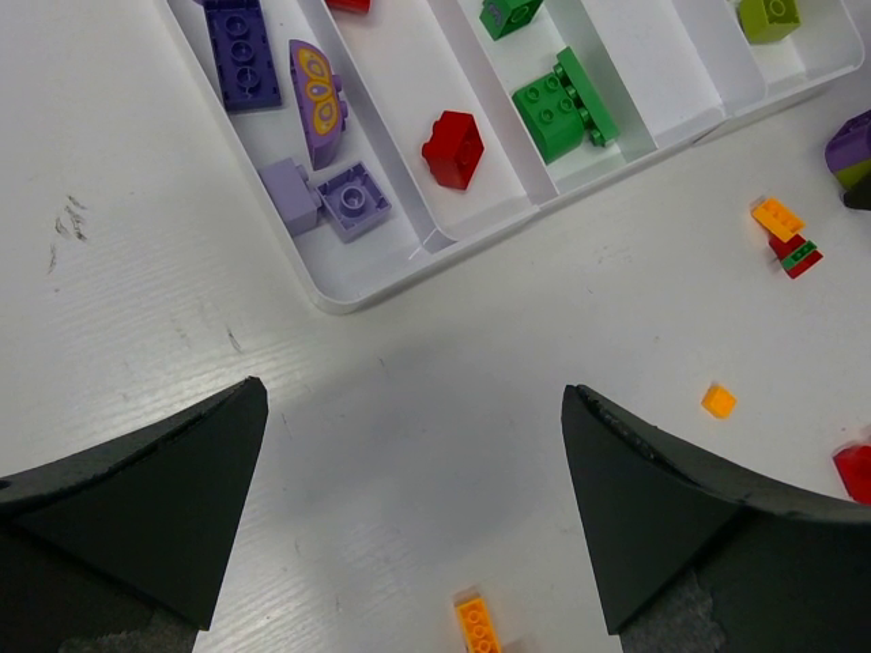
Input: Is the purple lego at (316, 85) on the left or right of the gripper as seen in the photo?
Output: In the photo, the purple lego at (316, 85) is found to the left of the gripper.
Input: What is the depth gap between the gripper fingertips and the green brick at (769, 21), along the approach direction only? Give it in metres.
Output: The green brick at (769, 21) lies ahead of the gripper tips, along the gripper axis, by 0.35 metres.
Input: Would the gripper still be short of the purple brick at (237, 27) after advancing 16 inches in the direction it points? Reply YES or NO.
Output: NO
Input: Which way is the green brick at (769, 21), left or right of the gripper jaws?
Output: To reach the green brick at (769, 21), the hand has to go right.
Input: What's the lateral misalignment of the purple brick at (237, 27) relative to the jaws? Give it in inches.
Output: Laterally, the purple brick at (237, 27) lies away from the gripper tips by 4 inches left.
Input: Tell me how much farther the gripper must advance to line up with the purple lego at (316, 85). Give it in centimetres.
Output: Depth-wise, along the approach, the purple lego at (316, 85) lies in front of the fingers by 21 centimetres.
